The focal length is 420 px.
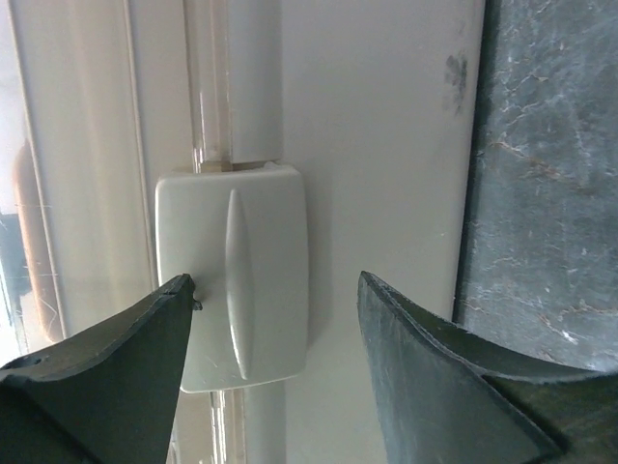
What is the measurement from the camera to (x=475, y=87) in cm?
17.3

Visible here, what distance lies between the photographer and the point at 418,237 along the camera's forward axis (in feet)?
0.609

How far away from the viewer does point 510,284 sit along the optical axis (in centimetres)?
17.4

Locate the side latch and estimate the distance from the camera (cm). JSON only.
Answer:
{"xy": [233, 275], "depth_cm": 14.6}

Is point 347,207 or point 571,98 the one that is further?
point 347,207

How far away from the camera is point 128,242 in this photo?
0.179 meters

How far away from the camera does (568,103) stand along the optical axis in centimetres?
14.0

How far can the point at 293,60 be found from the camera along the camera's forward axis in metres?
0.147

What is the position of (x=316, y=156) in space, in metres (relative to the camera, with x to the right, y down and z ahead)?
(0.002, -0.029, 0.159)

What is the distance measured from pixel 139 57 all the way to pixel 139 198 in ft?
0.185

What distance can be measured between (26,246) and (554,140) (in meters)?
0.212

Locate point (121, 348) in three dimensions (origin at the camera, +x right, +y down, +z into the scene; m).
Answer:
(-0.037, 0.023, 0.079)

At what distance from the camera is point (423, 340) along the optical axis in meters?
0.087

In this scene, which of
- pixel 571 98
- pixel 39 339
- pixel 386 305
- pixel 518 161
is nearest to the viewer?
pixel 386 305

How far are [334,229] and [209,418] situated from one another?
0.099 metres

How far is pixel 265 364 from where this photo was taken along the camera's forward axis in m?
0.161

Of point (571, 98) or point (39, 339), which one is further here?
point (39, 339)

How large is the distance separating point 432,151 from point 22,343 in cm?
20.5
